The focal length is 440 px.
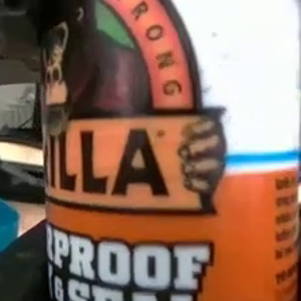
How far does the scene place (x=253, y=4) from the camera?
2.53 inches

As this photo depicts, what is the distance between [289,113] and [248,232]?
0.78 inches

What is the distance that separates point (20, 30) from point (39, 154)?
564mm

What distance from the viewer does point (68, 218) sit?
6.9cm

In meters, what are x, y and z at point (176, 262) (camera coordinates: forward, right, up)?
(0.063, 0.004, -0.016)

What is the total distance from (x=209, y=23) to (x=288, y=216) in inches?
1.29

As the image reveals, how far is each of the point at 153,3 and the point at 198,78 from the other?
0.013 metres

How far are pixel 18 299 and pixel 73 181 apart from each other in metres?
0.019

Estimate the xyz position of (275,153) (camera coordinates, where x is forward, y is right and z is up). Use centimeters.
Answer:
(6.7, 1.9, 0.0)

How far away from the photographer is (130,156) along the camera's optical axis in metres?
0.063

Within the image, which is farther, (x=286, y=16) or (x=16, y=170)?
(x=16, y=170)

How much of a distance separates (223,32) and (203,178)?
0.84 inches

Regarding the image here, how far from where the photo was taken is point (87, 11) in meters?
0.064

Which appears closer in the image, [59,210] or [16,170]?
[59,210]

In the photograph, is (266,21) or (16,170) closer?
(266,21)

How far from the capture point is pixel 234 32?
0.208ft

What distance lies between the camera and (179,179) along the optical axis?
0.063 m

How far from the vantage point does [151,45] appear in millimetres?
62

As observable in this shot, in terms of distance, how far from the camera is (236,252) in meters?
0.065

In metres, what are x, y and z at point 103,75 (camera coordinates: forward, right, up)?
(0.064, -0.007, 0.011)

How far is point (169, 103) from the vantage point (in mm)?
62
